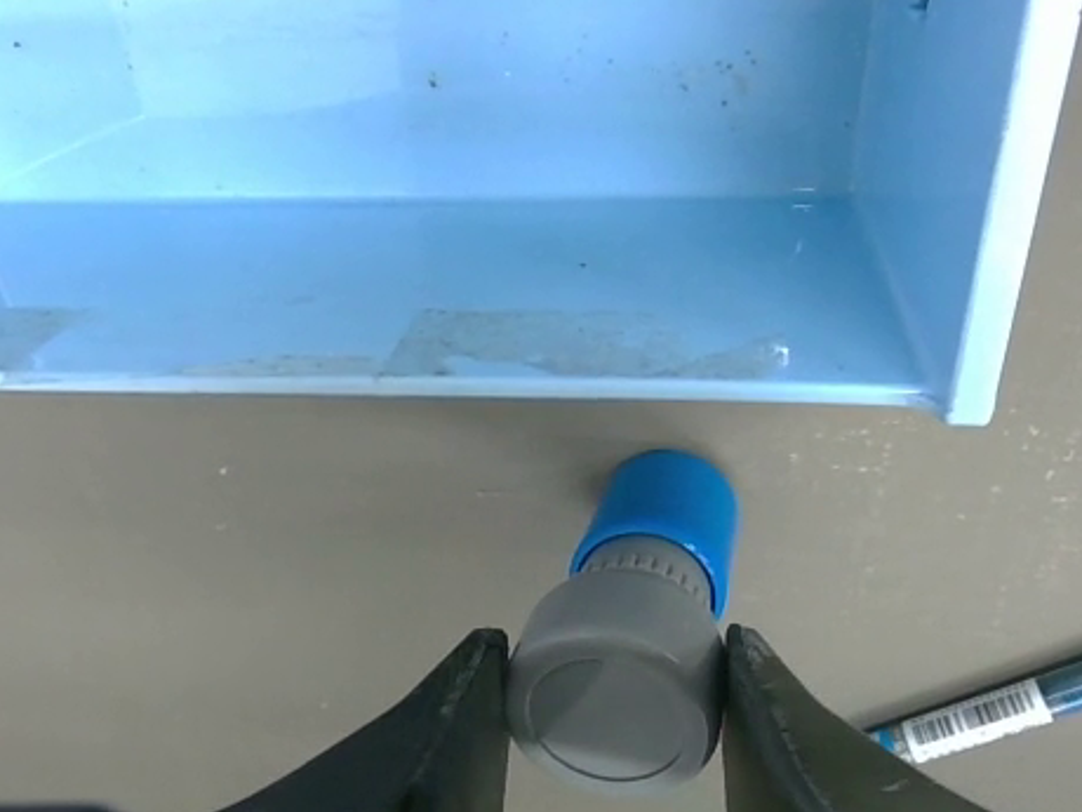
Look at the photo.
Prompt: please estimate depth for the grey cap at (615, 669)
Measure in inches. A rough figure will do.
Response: 5 in or so.

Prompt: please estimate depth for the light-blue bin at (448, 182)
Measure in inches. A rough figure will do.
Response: 6 in or so.

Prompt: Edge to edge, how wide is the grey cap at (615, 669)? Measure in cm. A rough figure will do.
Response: I'd estimate 3 cm.

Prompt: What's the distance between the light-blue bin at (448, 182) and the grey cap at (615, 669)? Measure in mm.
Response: It comes to 87 mm.

